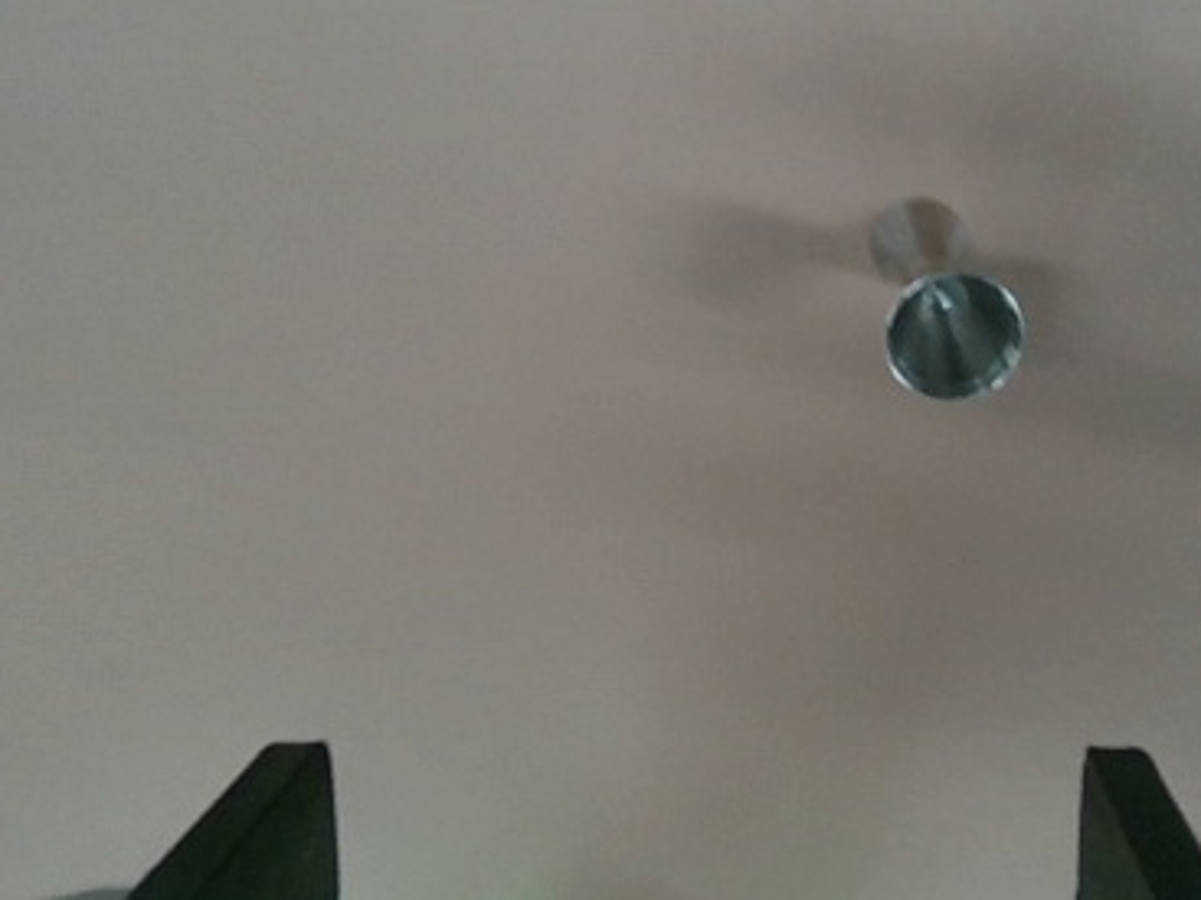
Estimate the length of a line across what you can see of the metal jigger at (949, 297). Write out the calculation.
Real size ≈ 3.8 cm
Edge pixels: (896, 306), (1006, 289)
Size in pixels = √((1006 - 896)² + (306 - 289)²) = 111 px
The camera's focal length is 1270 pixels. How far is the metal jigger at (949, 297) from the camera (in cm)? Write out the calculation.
Distance from the camera = focal length · real size / size in pixels = 1270 · 3.8 / 111 = 43.5 cm
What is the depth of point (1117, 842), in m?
0.133
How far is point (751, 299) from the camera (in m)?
0.548
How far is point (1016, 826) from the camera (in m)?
0.651
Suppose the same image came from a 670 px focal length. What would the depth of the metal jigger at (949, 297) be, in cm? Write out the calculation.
Distance from the camera = focal length · real size / size in pixels = 670 · 3.8 / 111 = 22.9 cm
